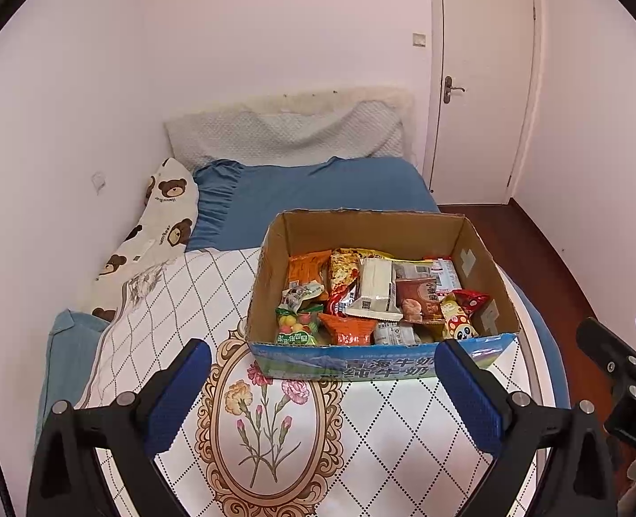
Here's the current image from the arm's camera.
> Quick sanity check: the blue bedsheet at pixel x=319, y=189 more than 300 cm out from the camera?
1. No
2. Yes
1
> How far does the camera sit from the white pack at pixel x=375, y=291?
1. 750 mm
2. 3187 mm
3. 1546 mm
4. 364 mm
4
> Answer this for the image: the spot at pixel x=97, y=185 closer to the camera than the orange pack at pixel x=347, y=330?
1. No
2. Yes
1
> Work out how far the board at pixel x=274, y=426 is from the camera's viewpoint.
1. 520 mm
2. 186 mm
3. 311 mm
3
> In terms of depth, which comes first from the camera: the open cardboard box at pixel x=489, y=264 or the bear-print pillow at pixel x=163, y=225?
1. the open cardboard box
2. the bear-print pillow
1
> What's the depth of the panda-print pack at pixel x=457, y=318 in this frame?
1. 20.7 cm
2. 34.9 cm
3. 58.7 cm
2
